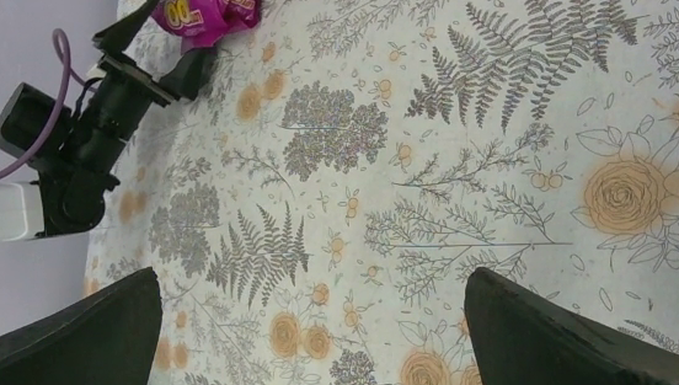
Question: Which is nearer to us in this shot, the point at (94,247) or the point at (634,272)? Return JSON.
Answer: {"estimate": "point at (634,272)"}

Question: Give the 3D distance separating the point at (94,247) and the point at (326,265). [cm] Round it. Return JSON.
Answer: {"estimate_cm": 48}

Question: How far away does the point at (657,372) sit from the point where this was shot in cm? Round it. Return JSON.
Answer: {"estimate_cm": 8}

Question: From where the camera sits, does the point at (238,231) lie nearer than the point at (504,10)? Return JSON.
Answer: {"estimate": false}

